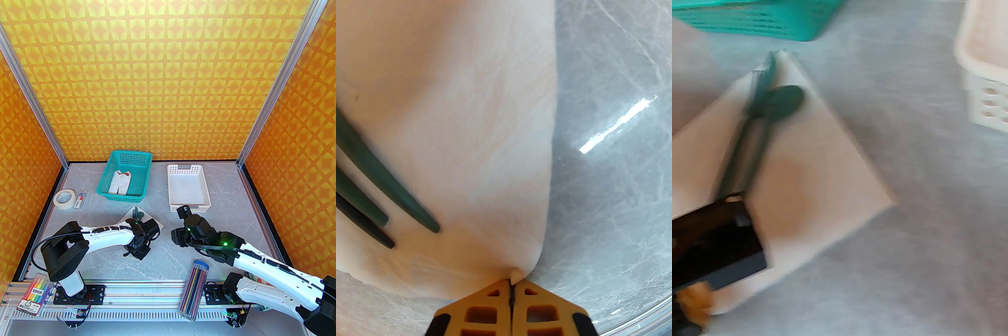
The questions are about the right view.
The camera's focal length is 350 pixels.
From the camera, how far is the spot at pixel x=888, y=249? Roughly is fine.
24 centimetres from the camera.
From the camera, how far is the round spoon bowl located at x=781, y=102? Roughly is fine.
31 centimetres from the camera.
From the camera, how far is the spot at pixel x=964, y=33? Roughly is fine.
19 centimetres from the camera.
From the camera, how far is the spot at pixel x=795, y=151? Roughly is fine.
29 centimetres from the camera.
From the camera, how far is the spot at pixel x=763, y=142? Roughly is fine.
30 centimetres from the camera.
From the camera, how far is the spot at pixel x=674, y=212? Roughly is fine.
31 centimetres from the camera.
